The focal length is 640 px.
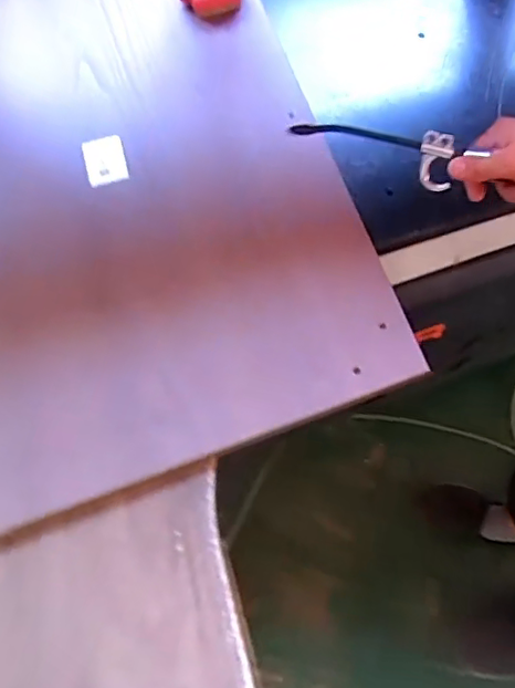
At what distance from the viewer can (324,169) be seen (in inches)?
28.28

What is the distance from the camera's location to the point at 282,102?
0.752 metres

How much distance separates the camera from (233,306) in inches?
25.20

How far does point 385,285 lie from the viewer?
64.9 centimetres

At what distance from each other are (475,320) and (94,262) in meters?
0.587

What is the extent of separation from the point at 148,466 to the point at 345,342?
0.203 meters

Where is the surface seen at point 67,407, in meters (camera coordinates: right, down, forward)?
(-0.162, 0.048, 0.627)

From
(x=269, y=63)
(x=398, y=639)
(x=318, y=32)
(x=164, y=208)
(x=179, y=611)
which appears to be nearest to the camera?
(x=179, y=611)

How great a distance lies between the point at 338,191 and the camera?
2.318ft

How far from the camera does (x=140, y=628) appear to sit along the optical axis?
1.887 ft

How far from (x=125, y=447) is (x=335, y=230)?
0.967 ft

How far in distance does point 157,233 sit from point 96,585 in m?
0.323

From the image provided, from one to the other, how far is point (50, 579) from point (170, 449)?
0.134m

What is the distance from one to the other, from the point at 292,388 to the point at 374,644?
897 mm

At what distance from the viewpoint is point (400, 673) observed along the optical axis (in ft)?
4.233

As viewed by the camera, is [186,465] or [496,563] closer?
[186,465]

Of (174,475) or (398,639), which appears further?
(398,639)

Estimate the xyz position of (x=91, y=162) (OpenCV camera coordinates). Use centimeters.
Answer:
(-18.3, -20.9, 73.4)

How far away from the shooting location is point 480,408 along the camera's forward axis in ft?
4.900

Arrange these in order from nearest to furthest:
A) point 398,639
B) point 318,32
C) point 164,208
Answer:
point 164,208 < point 318,32 < point 398,639

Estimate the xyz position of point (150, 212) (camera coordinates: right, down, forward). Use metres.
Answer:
(-0.112, -0.146, 0.705)

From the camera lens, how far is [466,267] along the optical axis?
81.9 cm
